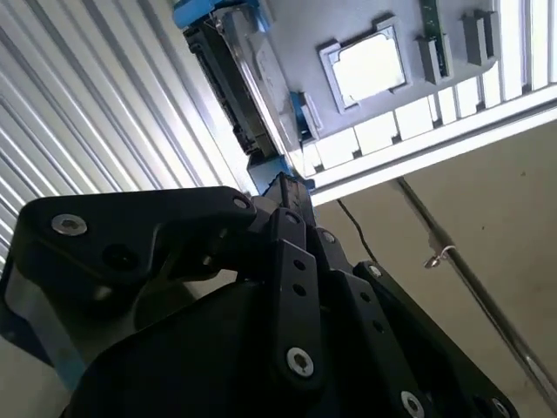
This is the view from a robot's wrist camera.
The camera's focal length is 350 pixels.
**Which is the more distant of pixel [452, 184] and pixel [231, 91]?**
Pixel [452, 184] is more distant.

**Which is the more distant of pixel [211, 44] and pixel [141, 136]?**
Pixel [141, 136] is more distant.

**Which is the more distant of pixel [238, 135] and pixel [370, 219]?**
Pixel [370, 219] is more distant.

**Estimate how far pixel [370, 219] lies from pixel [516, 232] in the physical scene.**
I'd say 22.9 inches.

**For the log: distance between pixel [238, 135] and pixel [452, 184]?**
I'd say 49.3 inches.

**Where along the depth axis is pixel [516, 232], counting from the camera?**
About 52.8 inches from the camera.

